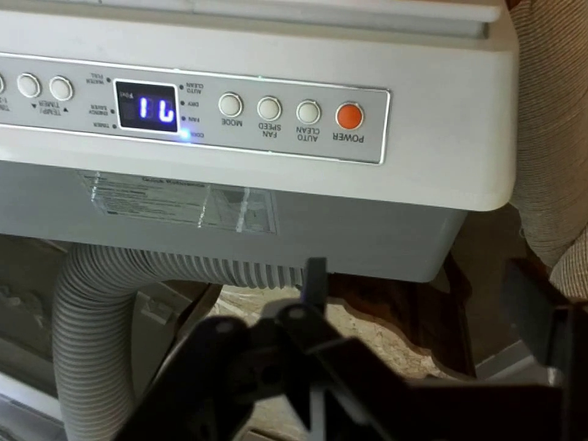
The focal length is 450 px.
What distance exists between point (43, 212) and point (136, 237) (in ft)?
0.262

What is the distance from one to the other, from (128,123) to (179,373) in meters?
0.252

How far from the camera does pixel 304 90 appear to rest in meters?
0.285

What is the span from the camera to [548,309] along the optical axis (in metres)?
0.126

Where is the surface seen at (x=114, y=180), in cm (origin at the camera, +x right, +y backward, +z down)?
(-14.0, -36.7, -3.1)

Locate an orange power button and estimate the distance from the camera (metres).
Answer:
[349,116], 0.285 metres

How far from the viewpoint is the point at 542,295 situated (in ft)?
0.425

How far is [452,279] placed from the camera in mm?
1145

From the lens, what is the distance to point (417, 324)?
854mm

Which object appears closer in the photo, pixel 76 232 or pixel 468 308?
pixel 76 232

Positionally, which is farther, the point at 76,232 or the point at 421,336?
the point at 421,336

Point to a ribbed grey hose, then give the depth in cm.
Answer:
(90,343), 80.7 cm

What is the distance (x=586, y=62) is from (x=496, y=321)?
3.824ft

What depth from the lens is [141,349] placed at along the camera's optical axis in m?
1.417

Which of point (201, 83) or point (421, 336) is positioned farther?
point (421, 336)

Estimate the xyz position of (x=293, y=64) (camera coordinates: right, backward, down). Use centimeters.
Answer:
(0.0, -28.0, -9.7)

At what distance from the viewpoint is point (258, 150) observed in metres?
0.306

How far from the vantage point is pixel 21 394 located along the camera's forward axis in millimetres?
1202

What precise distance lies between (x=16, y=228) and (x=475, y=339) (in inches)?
55.75

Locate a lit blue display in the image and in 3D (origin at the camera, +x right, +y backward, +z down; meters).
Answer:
(146, 107), at (-0.096, -0.307, -0.075)
